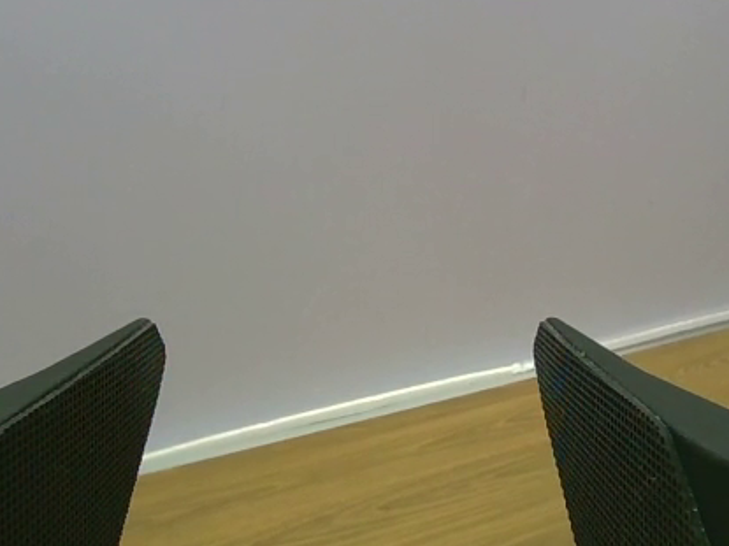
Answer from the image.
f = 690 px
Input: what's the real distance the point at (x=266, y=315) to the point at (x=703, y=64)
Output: 556 mm.
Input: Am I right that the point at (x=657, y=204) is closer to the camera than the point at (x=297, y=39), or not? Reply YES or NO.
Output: NO.
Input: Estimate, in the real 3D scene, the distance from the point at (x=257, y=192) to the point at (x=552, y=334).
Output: 573 mm.
